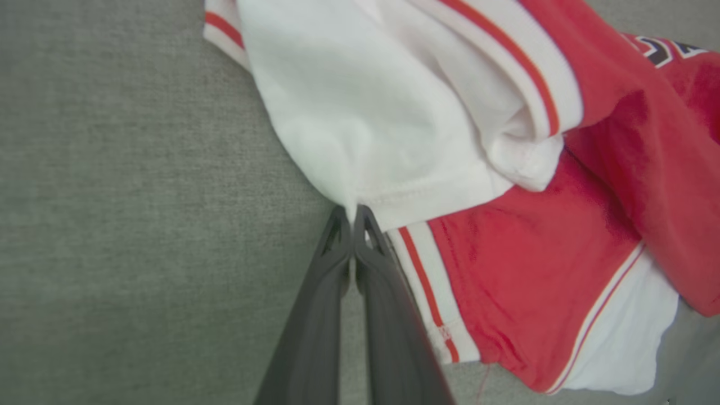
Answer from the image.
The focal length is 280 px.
Estimate the real-world distance between pixel (219,251) and pixel (127,22).

about 3.2 in

What's the range from the camera to pixel (441,233)?

about 4.7 in

In the actual world, pixel (460,80) is how far from pixel (53,248)?

about 5.8 in

Compute the norm of the vector from pixel (303,163) to pixel (441,233).

about 2.6 in

Could you estimate how far pixel (303,163) is from the camera?

about 3.9 in

Roughly how much farther back than pixel (53,248) is pixel (563,287)?

about 2.5 in

